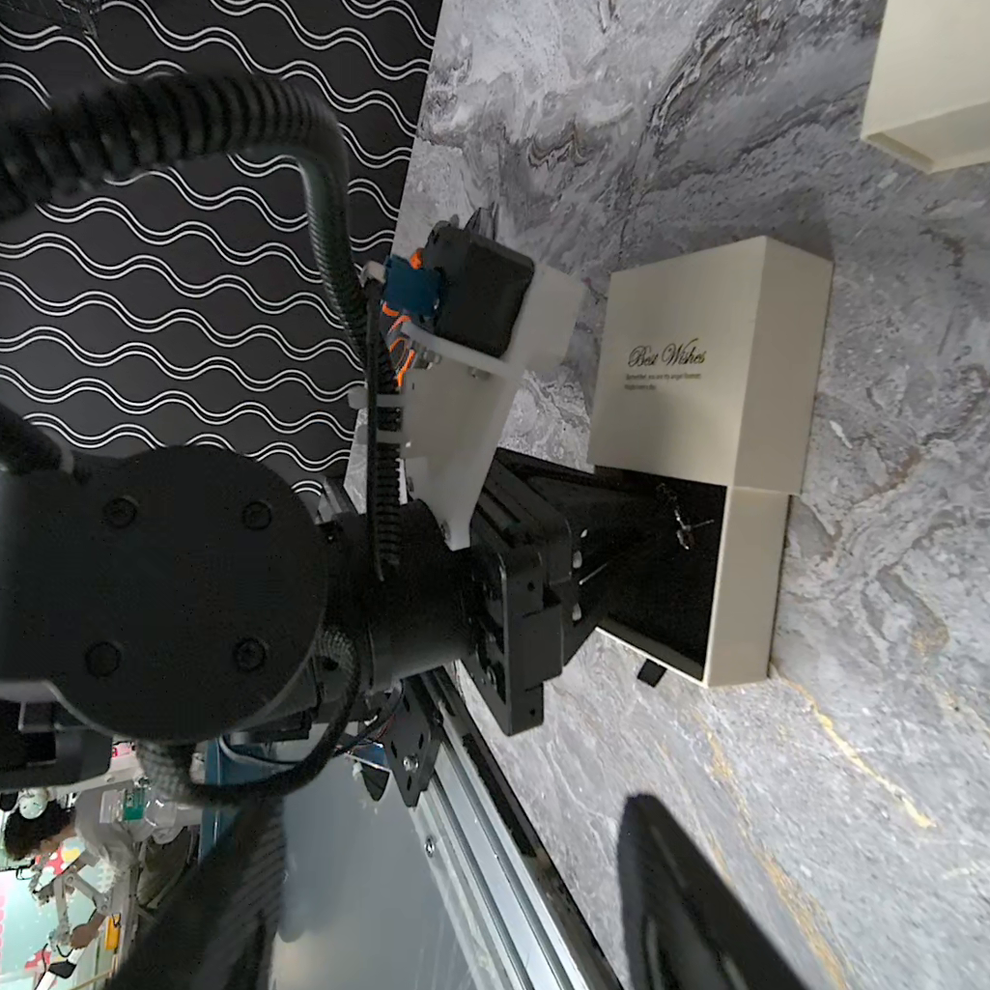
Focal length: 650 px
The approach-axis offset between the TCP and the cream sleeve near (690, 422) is 157 millimetres.
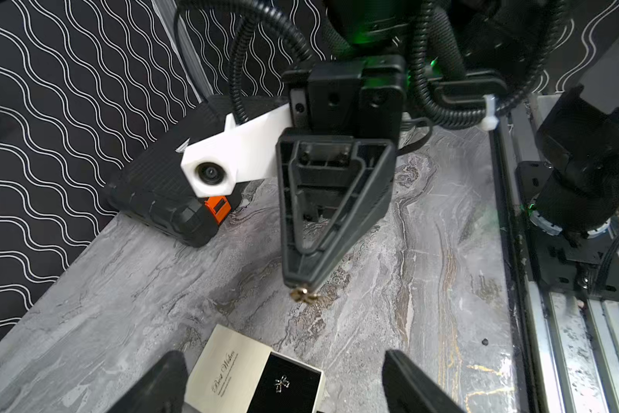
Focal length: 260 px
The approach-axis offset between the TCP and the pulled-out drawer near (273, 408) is 88 millimetres.
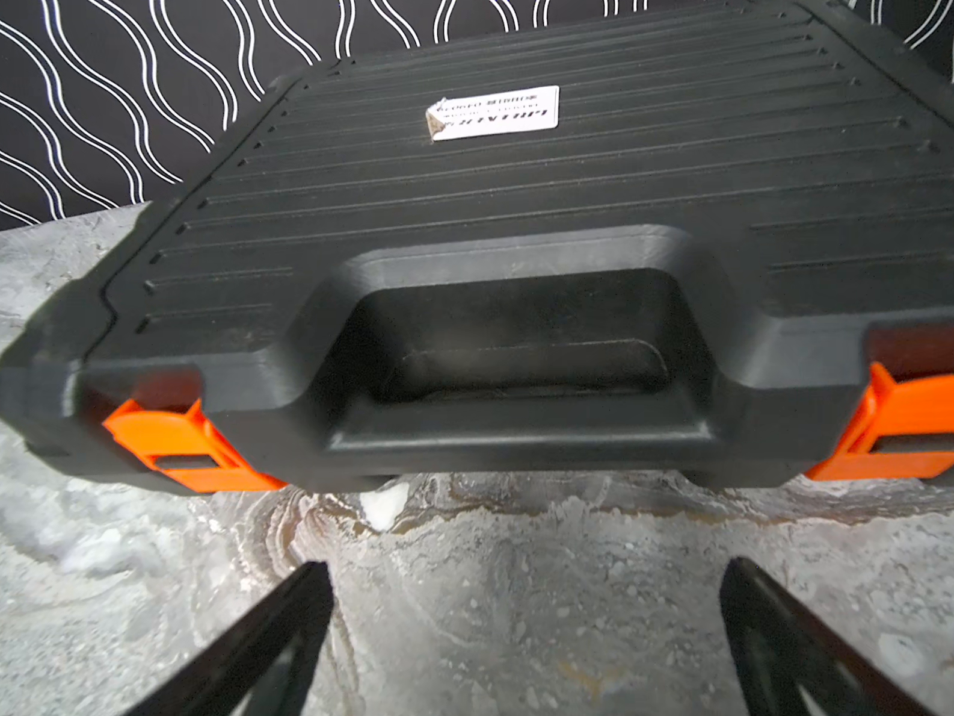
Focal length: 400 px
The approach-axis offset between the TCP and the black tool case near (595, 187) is 91 millimetres.
